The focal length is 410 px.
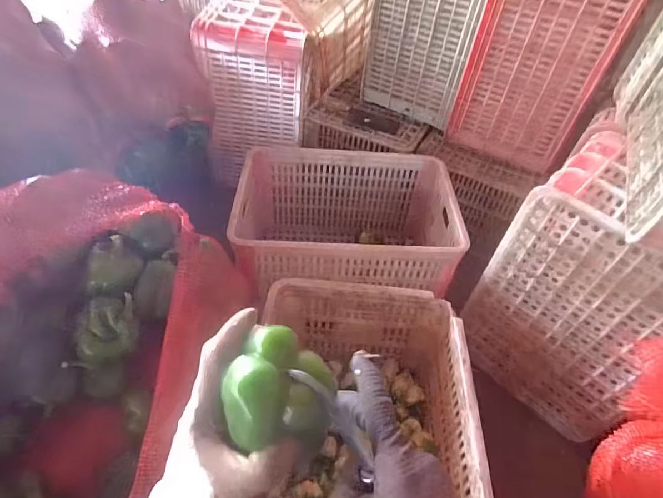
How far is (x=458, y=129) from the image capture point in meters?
1.107

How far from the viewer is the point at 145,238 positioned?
2.210ft

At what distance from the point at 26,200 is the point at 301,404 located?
591 mm

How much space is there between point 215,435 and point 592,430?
2.771 feet

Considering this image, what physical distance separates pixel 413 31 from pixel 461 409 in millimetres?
894

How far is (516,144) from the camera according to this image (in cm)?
105.3

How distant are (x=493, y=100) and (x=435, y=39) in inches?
8.29

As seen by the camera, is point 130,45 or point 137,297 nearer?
point 137,297

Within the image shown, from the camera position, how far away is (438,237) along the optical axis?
1083mm

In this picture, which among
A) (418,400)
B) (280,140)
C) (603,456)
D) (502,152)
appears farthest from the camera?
(280,140)

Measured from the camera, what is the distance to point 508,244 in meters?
0.766

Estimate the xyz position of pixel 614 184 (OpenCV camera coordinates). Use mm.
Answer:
(476, -109, 689)

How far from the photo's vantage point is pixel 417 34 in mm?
1037

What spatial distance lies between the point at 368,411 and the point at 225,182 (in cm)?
109.3

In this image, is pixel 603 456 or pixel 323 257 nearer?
pixel 603 456

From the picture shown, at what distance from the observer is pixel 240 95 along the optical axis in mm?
1117

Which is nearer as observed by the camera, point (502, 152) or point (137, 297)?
point (137, 297)

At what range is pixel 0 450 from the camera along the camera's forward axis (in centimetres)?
57.1

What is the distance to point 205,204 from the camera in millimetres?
1276

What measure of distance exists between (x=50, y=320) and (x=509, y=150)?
3.478 ft

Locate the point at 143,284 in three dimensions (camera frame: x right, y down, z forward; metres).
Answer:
(-0.302, 0.057, 0.658)

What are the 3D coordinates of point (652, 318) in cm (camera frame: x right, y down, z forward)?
(49.9, 10.8, 63.7)

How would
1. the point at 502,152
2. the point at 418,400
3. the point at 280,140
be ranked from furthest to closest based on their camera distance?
the point at 280,140
the point at 502,152
the point at 418,400
